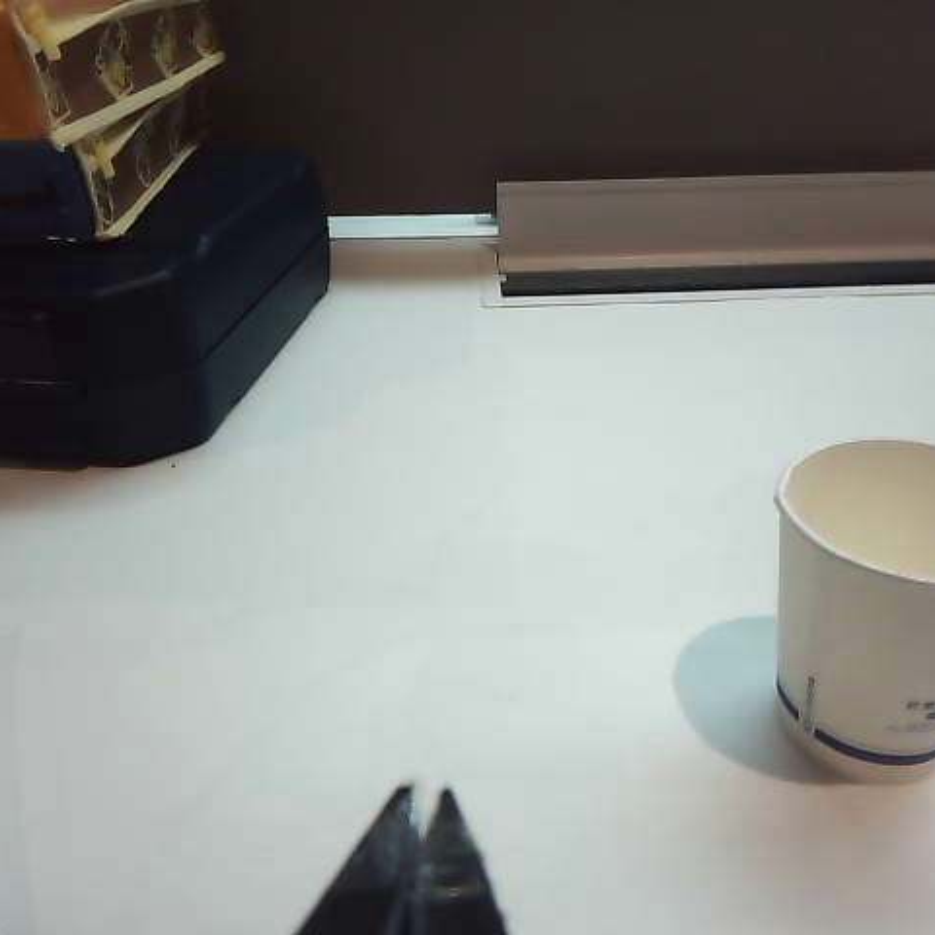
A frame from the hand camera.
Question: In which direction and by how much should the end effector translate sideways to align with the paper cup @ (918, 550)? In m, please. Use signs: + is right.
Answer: 0.137

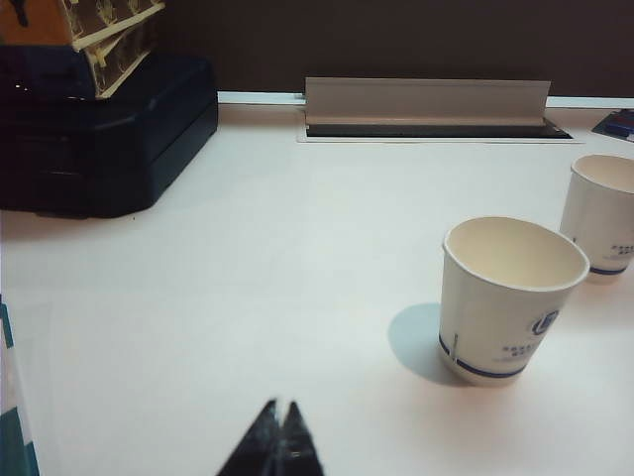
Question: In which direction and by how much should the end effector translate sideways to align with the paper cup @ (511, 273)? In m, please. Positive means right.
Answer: 0.126

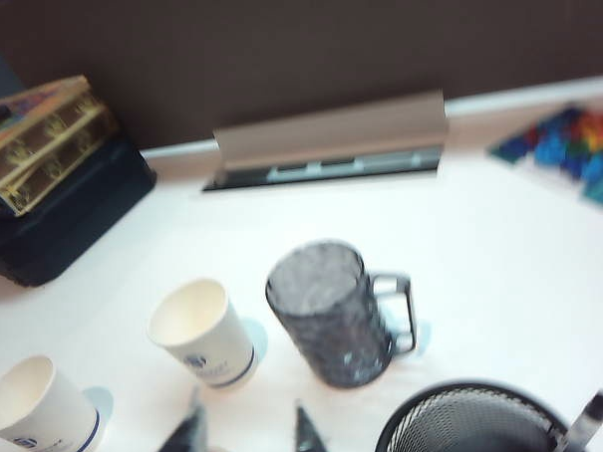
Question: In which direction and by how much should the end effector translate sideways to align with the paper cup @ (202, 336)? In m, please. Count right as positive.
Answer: -0.062

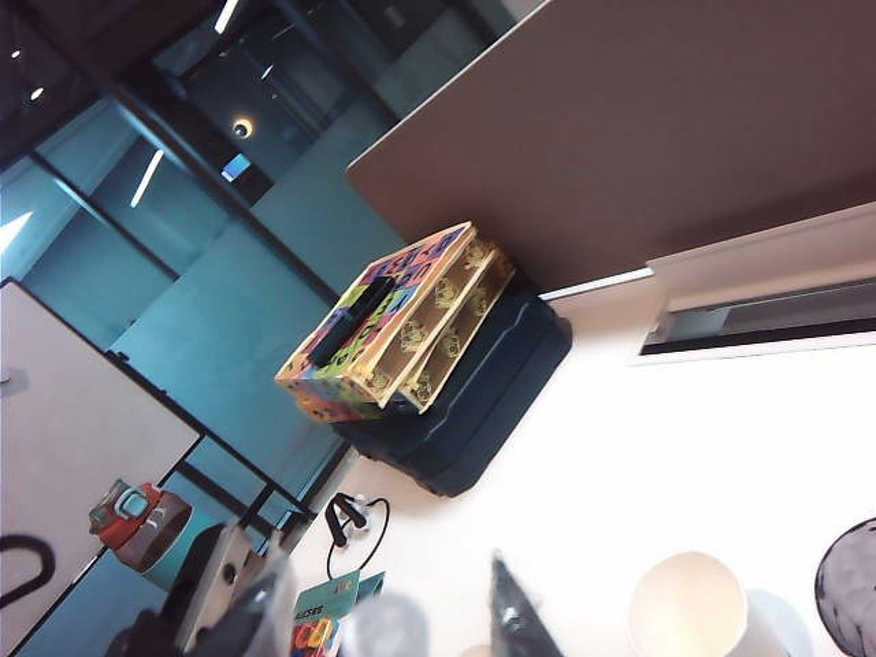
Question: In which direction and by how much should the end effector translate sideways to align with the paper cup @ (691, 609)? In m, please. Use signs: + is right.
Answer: 0.158

